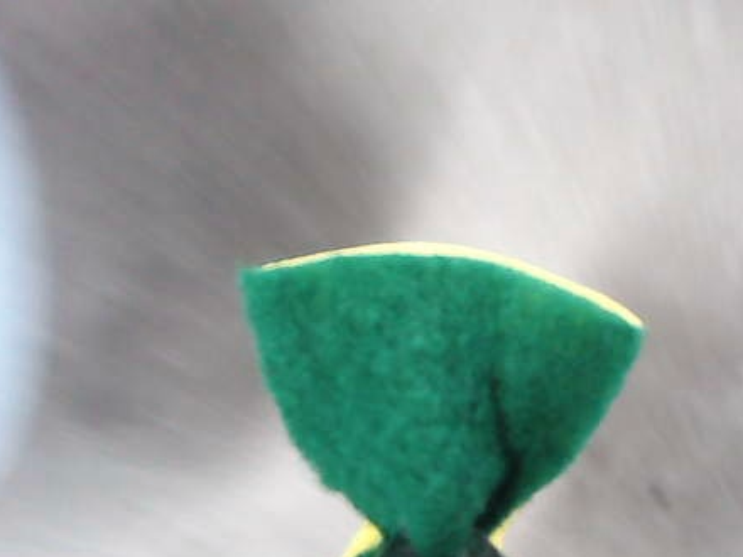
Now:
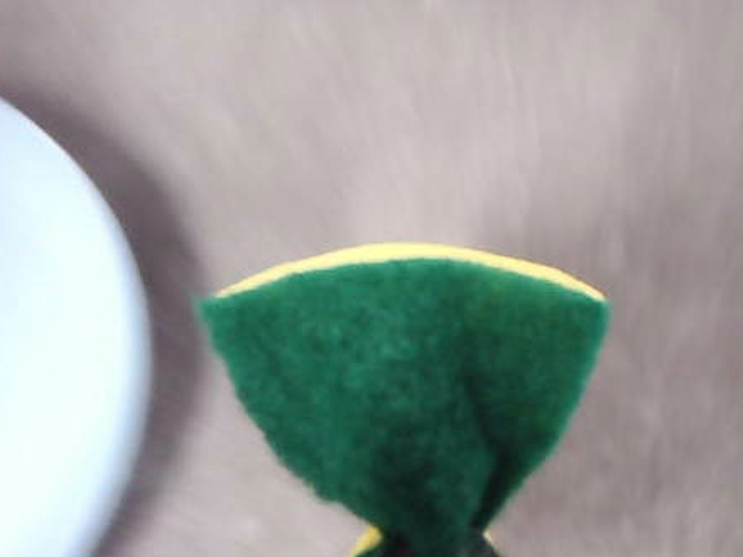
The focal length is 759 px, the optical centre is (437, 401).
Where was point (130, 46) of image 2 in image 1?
[430, 31]
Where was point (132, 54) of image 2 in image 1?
[430, 39]
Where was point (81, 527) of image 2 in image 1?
hidden
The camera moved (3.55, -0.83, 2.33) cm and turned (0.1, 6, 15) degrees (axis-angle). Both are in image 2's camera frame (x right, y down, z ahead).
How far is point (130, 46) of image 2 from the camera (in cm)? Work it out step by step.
In image 1: (430, 31)
Lens distortion: small
With the camera's turn undone = (430, 31) rotated by (-0.1, -6, -15) degrees = (254, 53)
Disparity in x = 254 - 130 = 124 px
Pixels from centre = 254 - 437 = -183 px
Depth = (focal length * move right - pixels from centre * move ahead) / disparity = (759 * 3.55 - (-183) * 2.33) / 124 = (2694.45 - (-426.39)) / 124 = 3120.84 / 124 = 25.2 cm
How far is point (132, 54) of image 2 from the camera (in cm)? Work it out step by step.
In image 1: (430, 39)
Lens distortion: small
With the camera's turn undone = (430, 39) rotated by (-0.1, -6, -15) degrees = (256, 61)
Disparity in x = 256 - 132 = 124 px
Pixels from centre = 256 - 437 = -181 px
Depth = (focal length * move right - pixels from centre * move ahead) / disparity = (759 * 3.55 - (-181) * 2.33) / 124 = (2694.45 - (-421.73)) / 124 = 3116.18 / 124 = 25.1 cm
